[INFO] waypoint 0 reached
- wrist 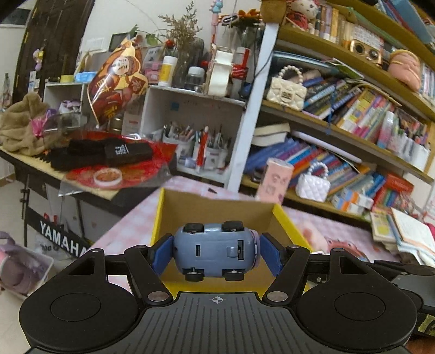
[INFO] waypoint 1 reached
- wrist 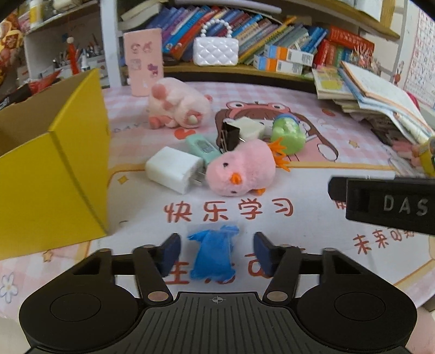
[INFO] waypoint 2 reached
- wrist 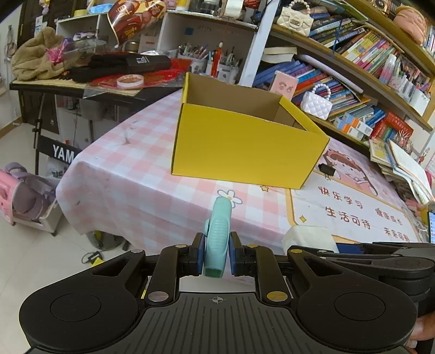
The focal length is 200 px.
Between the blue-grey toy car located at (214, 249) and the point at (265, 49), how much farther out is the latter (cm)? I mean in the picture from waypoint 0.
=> 40.1 cm.
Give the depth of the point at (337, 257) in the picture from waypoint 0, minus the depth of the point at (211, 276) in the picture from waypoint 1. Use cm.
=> -7.5 cm.
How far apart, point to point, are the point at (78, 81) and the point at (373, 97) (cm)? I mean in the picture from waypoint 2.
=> 126.9 cm.
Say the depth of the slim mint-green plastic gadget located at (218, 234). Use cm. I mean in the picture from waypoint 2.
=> 13.8 cm.
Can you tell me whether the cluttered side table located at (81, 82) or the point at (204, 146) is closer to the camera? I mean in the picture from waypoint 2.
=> The point at (204, 146).
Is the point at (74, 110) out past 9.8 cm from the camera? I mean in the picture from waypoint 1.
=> Yes.
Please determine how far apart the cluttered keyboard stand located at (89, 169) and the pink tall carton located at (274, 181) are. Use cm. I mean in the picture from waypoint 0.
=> 56.5 cm.
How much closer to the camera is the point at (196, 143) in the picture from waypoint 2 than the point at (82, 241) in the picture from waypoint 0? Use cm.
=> 51.9 cm.
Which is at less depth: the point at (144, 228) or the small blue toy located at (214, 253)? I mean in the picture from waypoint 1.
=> The small blue toy located at (214, 253).
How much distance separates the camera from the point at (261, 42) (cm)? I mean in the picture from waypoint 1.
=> 49.4 cm.
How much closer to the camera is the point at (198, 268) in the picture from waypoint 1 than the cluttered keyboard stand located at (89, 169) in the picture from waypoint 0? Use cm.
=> 38.6 cm.
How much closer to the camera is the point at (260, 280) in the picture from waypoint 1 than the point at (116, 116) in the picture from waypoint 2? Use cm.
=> 80.8 cm.
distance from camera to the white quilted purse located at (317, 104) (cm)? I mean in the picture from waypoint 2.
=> 69.9 cm.
